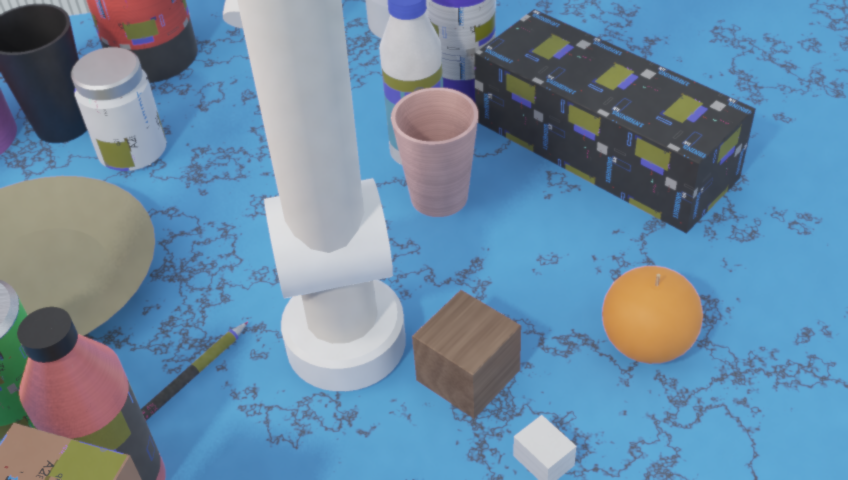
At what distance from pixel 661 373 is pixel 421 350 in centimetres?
17.3

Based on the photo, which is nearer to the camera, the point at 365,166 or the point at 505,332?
the point at 505,332

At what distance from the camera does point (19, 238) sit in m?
0.876

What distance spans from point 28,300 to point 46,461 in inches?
13.48

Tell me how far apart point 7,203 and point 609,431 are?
523 mm

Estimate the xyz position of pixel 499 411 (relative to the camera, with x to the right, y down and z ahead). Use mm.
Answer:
(52, 119, 741)

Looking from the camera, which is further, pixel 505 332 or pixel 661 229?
pixel 661 229

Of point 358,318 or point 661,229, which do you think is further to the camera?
point 661,229

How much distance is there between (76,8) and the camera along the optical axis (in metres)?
1.230

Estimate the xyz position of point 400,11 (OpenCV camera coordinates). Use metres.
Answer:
(-0.018, -0.174, 0.812)

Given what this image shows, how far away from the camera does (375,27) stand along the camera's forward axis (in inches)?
41.03

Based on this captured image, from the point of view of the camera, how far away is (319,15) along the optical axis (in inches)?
20.22

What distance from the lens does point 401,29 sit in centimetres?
82.4

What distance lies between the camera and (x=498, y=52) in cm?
89.4

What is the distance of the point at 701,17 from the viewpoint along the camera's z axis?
1.042 metres

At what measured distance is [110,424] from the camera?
0.634 metres

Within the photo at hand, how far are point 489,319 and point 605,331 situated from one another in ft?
0.296
